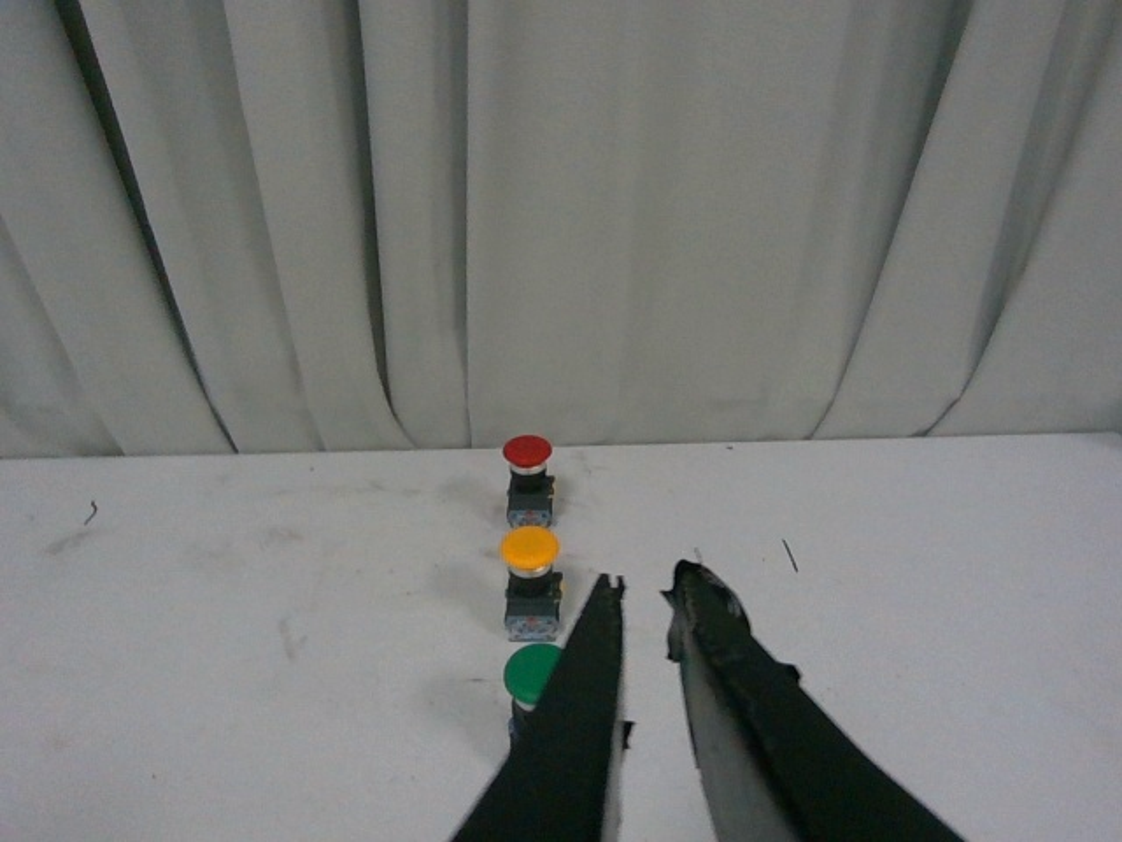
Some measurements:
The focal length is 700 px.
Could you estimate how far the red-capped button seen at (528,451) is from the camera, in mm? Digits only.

544

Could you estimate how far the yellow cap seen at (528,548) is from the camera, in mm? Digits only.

445

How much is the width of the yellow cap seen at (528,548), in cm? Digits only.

3.7

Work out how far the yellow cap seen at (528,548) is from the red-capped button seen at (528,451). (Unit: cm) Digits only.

11.5

